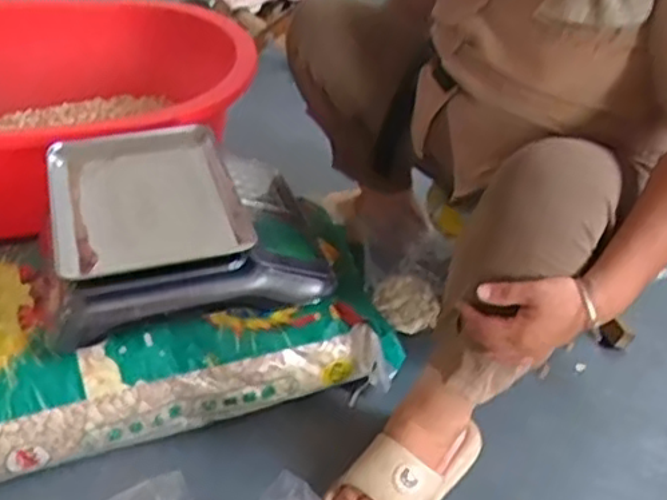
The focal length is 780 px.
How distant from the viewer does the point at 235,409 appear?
3.372 ft

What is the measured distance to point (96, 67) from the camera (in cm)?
172.3

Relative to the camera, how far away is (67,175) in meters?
1.055

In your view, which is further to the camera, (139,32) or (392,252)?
(139,32)

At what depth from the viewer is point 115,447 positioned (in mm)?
989

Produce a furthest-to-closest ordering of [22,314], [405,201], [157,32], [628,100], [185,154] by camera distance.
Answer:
[157,32] > [405,201] > [185,154] > [22,314] > [628,100]

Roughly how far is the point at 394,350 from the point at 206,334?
27.3 cm

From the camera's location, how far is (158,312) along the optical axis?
0.971 metres

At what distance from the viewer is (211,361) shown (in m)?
1.001

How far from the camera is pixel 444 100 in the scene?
101.6 centimetres

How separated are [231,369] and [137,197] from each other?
0.265m

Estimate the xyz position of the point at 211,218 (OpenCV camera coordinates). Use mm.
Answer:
(-154, -40, 998)

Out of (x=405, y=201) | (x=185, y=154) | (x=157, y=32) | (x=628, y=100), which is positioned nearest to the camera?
(x=628, y=100)

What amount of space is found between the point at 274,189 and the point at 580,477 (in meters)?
0.580

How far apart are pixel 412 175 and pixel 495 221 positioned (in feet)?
1.657

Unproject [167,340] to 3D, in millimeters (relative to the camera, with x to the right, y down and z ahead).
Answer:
(-208, 113, 990)

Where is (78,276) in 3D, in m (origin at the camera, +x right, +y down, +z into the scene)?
(-0.292, 0.030, 0.908)

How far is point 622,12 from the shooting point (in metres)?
0.849

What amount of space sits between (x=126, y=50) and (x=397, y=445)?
1.088m

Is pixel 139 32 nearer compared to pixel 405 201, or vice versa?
pixel 405 201

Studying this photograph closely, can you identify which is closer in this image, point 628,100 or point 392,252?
point 628,100

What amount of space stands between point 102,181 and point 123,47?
2.167 ft

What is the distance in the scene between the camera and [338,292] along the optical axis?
1054 mm
